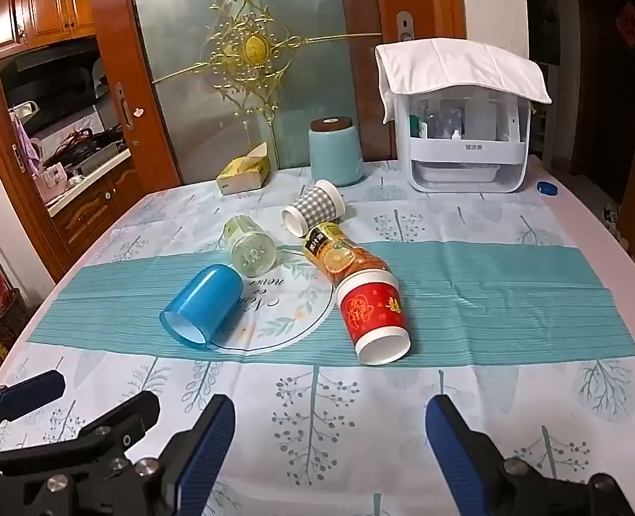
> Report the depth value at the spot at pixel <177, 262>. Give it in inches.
It's 21.6 in away.
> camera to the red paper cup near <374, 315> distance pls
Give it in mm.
About 305 mm.
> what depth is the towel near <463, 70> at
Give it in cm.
About 45.6 cm.
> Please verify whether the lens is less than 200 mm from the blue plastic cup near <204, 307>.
No.
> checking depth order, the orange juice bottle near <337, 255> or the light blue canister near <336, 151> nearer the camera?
Going with the orange juice bottle.
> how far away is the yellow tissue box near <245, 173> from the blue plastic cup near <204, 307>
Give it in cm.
I get 44.4 cm.
